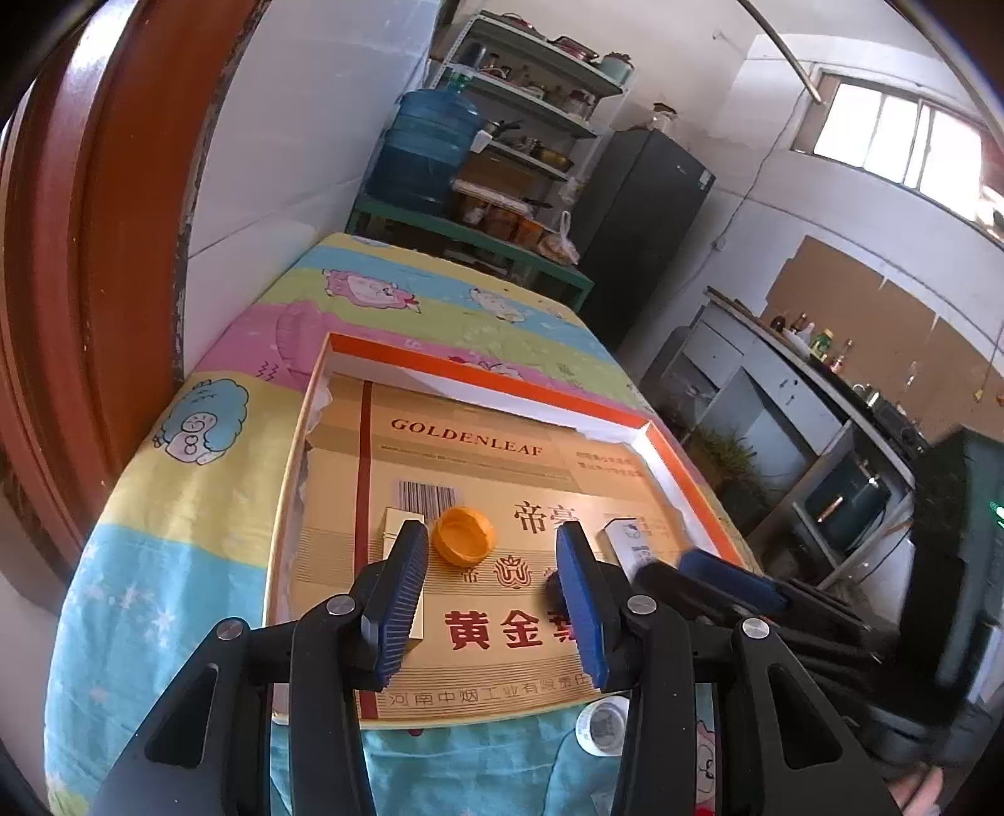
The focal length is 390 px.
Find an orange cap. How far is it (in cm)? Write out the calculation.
Pixel: (462, 533)
Edges: (441, 514), (484, 557)
Size in pixels = sqrt((484 - 441)**2 + (557 - 514)**2) = 61 px
True size ~ 3.0 cm
Depth = focal length * true size / size in pixels = 390 * 3.0 / 61 = 19.2 cm
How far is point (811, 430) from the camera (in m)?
0.960
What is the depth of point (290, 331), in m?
0.283
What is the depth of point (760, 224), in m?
1.674
